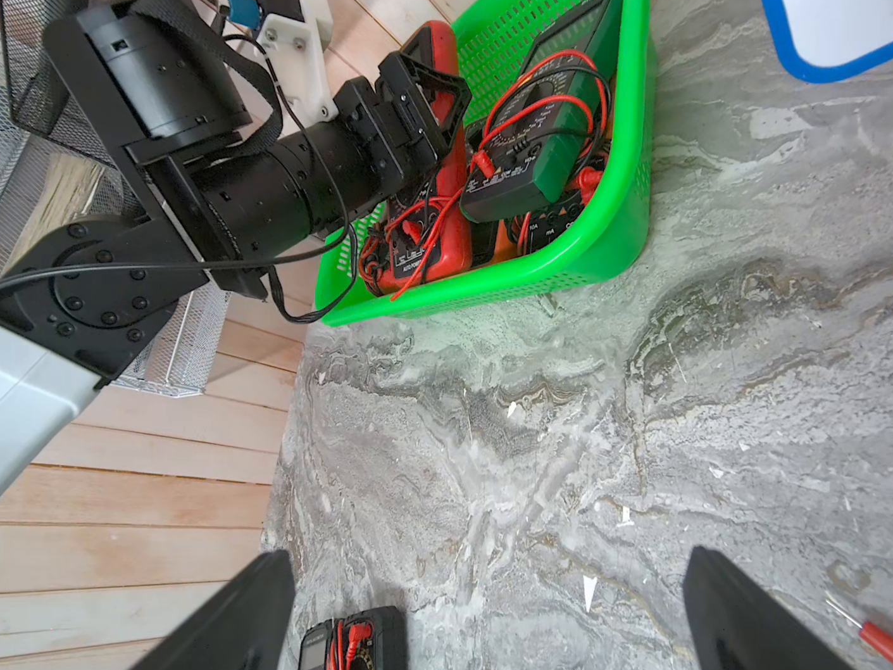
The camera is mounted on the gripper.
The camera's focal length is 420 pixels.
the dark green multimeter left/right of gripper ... right
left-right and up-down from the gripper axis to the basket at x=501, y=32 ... 0.6 centimeters to the right, 14.7 centimeters up
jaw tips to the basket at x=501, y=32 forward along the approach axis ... 41.4 centimeters
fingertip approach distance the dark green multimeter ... 21.6 centimeters
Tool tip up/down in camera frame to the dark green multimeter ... up
